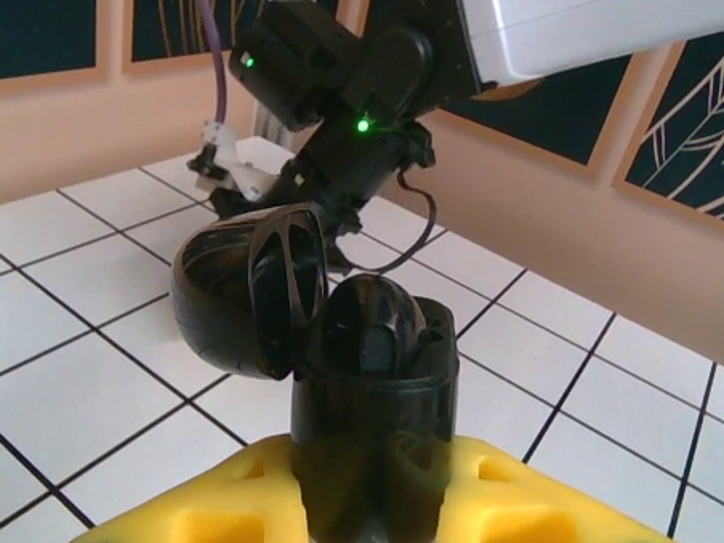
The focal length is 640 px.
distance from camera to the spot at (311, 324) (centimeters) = 8
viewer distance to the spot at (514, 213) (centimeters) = 74
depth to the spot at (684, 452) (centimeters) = 49
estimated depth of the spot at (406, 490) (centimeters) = 7
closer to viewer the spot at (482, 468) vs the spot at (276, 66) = spot at (482, 468)
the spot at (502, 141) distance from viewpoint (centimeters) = 72
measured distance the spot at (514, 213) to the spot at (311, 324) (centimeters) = 70
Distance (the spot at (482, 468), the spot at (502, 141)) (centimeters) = 68
